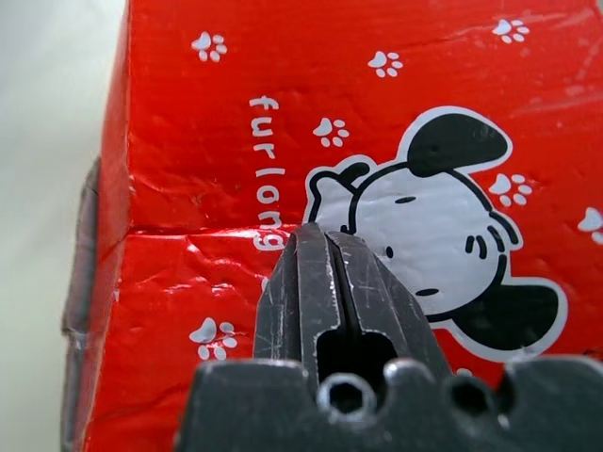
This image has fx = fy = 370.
Which object lies further away from the lens, the point at (550, 275) or the point at (247, 118)?
Answer: The point at (247, 118) is the more distant one.
If I'm looking through this camera, how far away is the point at (369, 26)?
Answer: Depth: 12.2 cm.
Estimate, in the real 3D scene, the distance from the point at (369, 26) to the point at (140, 292).
Answer: 11.0 cm
